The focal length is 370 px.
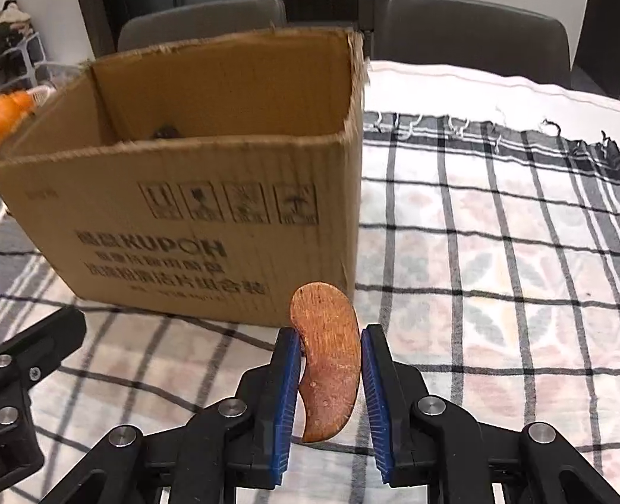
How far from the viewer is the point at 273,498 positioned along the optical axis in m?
0.175

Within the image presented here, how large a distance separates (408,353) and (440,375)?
0.027m

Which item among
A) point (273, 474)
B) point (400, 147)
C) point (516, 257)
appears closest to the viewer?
point (273, 474)

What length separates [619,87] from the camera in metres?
1.831

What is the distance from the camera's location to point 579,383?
0.192 meters

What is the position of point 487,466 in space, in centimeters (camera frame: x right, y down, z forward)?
(3.5, 4.3, 5.8)

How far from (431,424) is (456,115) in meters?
0.432

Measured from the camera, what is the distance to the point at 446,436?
68 mm

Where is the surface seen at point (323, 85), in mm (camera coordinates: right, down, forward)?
(9, -121, 248)

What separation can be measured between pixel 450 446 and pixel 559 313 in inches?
9.02

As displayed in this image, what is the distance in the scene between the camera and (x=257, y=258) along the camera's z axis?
0.596 feet

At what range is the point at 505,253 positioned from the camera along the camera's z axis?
0.270 m

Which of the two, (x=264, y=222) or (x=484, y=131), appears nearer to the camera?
(x=264, y=222)

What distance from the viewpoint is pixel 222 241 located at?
0.174 m

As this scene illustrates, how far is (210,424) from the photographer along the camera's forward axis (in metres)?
0.075

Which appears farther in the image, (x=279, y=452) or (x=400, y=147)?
(x=400, y=147)

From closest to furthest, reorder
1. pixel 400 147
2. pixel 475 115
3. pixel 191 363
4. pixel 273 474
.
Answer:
pixel 273 474
pixel 191 363
pixel 400 147
pixel 475 115

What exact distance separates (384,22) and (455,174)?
1.253 feet

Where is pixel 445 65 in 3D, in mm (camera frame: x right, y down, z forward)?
(232, -323, 545)

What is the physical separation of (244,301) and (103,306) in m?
0.142

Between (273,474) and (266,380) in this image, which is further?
(266,380)

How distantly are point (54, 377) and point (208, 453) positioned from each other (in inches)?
9.88

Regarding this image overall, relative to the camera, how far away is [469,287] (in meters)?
0.254
